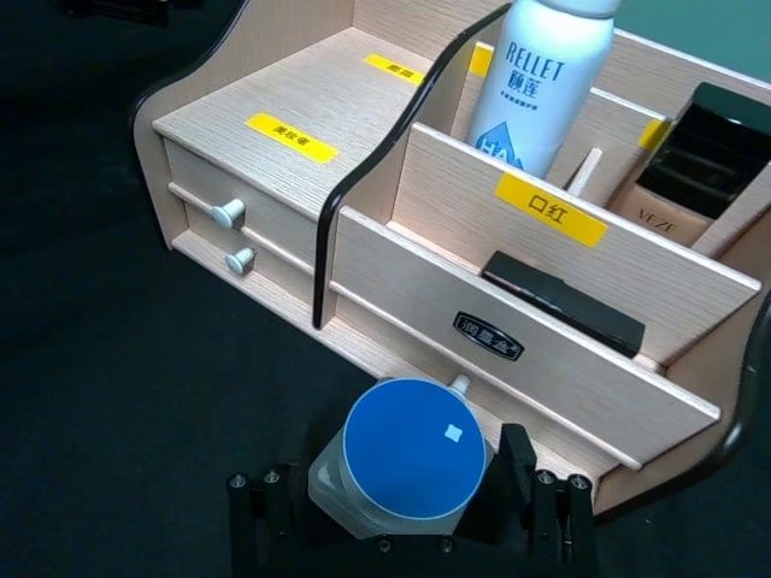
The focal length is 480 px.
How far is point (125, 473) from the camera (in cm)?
20.4
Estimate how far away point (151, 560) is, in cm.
18.6
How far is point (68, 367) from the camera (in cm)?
22.9
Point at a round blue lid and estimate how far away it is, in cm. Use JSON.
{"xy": [412, 449], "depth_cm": 17.3}
